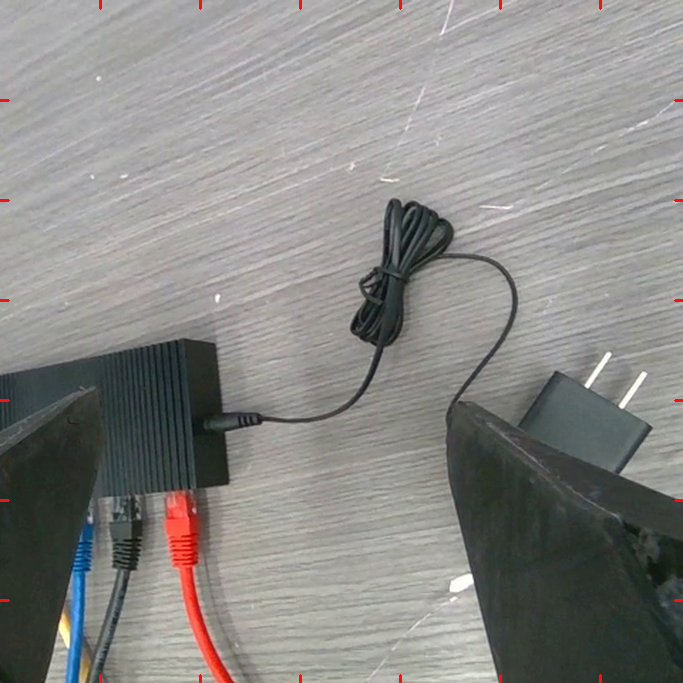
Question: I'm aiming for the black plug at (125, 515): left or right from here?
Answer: left

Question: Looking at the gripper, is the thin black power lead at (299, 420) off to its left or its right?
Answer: right

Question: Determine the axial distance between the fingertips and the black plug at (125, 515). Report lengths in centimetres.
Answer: 3.6

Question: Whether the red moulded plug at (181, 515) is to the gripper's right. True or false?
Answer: false

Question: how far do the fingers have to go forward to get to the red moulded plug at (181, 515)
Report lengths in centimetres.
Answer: 3.2

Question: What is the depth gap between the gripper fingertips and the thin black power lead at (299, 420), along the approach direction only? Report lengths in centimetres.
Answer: 5.4

